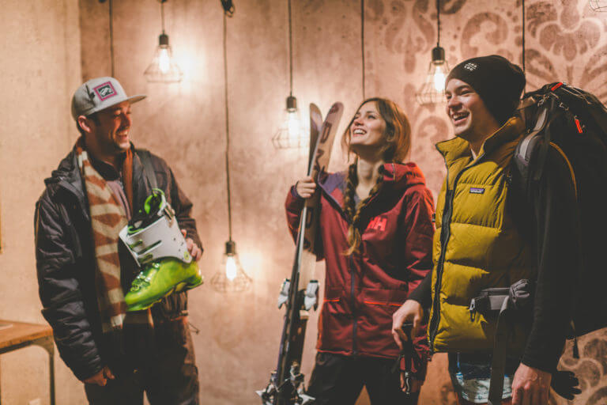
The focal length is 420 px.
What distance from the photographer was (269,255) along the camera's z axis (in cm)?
272

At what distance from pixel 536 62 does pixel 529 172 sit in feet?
4.88

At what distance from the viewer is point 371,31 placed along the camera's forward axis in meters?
2.50

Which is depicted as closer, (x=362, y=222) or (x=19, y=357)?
(x=362, y=222)

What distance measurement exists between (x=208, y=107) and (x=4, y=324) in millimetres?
1675

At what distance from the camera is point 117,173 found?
1816mm

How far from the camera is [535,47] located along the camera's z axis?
2217 millimetres

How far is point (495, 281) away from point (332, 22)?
1955mm

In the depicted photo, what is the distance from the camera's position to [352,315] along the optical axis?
1733 millimetres

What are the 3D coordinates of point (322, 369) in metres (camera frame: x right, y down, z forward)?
(0.08, 0.71, 1.78)

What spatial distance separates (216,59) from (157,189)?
50.9 inches

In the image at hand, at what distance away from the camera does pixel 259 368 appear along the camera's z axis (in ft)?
9.05

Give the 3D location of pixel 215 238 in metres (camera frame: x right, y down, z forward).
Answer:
(-0.59, 0.24, 2.82)

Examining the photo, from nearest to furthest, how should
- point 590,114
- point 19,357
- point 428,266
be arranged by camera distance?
point 590,114
point 428,266
point 19,357

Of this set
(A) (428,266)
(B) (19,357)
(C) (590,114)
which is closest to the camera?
(C) (590,114)

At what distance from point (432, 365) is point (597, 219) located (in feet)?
5.52

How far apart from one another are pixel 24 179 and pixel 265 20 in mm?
1772

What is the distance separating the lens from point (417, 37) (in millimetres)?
2426

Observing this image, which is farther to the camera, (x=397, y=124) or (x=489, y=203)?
(x=397, y=124)

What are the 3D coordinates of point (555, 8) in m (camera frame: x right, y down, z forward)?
(1.30, -1.00, 2.16)

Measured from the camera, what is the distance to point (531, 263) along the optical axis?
1140mm

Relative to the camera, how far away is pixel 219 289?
9.12ft

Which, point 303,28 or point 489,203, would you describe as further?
point 303,28
